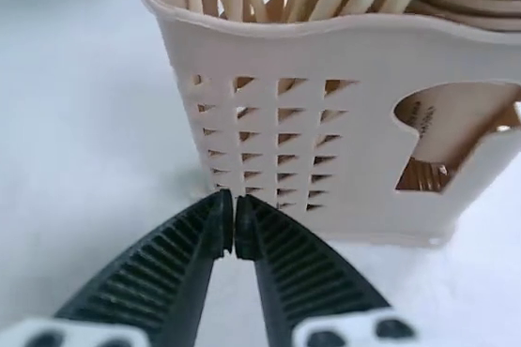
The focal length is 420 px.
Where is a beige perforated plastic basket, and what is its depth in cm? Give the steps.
Position in the image: (321, 148)
Edges: (168, 52), (512, 158)
Apparent size = √((512 - 168)² + (158 - 52)²) = 360 px
Physical size ≈ 13.8 cm
Distance from the camera = focal length · physical size / apparent size = 420 · 13.8 / 360 = 16.1 cm
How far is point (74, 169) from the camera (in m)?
0.291
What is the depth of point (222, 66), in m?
0.139
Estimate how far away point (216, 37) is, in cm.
12.9
